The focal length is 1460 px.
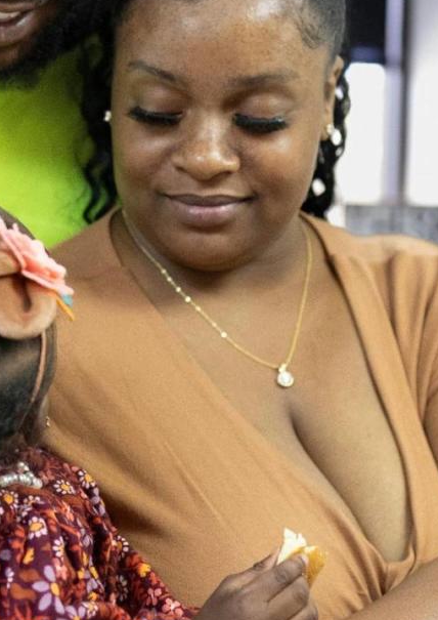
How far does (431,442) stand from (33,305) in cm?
49

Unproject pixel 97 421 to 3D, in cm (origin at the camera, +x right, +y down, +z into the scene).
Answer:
(-11, 10, 128)

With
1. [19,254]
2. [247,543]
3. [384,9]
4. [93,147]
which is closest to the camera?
[19,254]

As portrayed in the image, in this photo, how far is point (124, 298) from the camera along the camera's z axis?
135 cm

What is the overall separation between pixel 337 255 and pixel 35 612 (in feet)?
1.82

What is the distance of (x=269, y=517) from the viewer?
1265mm

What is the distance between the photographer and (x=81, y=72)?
1458 mm

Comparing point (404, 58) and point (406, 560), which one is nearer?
point (406, 560)

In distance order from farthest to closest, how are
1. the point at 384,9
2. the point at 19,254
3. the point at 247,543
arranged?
the point at 384,9 → the point at 247,543 → the point at 19,254

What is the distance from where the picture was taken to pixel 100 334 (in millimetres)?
1321

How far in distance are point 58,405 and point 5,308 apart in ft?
0.86

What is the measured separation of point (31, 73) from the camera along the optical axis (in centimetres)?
138

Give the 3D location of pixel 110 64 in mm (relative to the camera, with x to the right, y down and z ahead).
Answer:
(-107, -241, 1417)

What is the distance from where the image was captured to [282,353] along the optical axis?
4.56ft

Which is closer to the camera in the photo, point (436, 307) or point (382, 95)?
point (436, 307)

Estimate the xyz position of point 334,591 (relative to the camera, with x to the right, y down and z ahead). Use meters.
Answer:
(0.10, 0.24, 1.25)

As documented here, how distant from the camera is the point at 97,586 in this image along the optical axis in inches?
44.1

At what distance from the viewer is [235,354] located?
138 cm

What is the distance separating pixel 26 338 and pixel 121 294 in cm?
29

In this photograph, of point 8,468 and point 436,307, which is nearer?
point 8,468

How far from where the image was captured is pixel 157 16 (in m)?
1.31

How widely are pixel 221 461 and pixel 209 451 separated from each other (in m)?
0.01

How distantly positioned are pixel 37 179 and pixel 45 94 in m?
0.09
